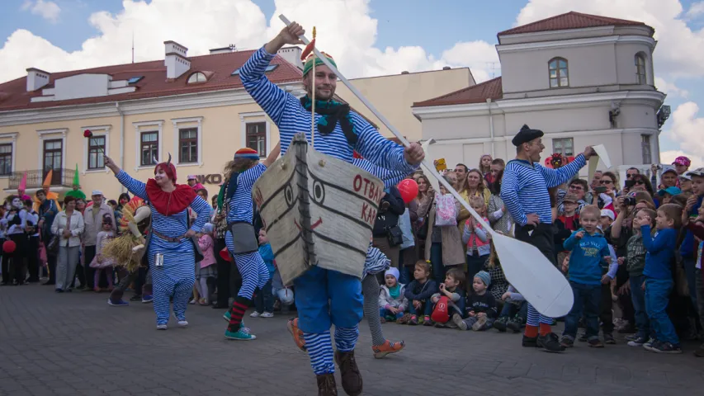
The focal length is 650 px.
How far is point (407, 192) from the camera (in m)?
9.938
